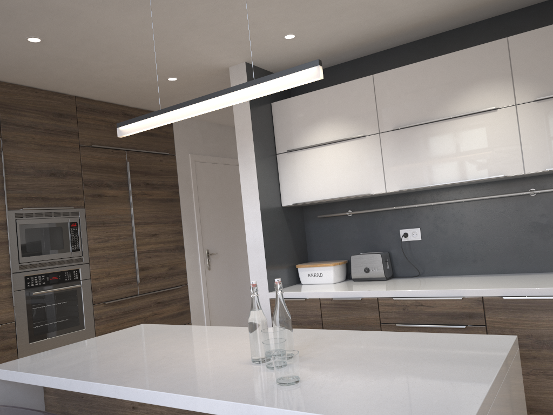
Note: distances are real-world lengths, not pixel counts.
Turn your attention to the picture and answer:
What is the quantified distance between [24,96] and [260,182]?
1.81 meters

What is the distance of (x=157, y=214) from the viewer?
437 centimetres

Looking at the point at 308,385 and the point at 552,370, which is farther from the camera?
the point at 552,370

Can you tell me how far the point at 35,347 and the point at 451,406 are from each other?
3081 millimetres

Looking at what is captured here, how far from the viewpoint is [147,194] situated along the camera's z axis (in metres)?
4.29

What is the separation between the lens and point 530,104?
2.69 m

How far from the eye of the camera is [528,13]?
2973mm

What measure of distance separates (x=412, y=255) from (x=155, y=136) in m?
2.54

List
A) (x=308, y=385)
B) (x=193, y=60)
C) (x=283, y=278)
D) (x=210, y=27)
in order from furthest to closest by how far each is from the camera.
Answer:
(x=283, y=278) > (x=193, y=60) > (x=210, y=27) > (x=308, y=385)

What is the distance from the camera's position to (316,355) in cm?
160

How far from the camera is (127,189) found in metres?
4.12

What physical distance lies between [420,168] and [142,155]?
2.47 metres

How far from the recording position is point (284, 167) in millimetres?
3596

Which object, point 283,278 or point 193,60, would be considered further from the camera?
point 283,278

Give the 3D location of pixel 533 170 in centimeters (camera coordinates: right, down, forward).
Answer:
(144, -21, 269)

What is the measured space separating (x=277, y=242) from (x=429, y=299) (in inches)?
46.9

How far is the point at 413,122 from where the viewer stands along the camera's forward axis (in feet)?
10.0

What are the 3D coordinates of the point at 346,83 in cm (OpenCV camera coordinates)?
(49, -86, 331)

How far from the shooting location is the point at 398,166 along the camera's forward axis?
312 cm

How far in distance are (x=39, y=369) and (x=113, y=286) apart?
83.7 inches

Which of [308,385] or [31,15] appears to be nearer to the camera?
[308,385]

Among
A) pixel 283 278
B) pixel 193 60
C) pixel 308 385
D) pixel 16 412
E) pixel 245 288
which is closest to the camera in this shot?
pixel 308 385

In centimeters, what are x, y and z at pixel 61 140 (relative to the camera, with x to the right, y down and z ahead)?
(-164, -51, 364)
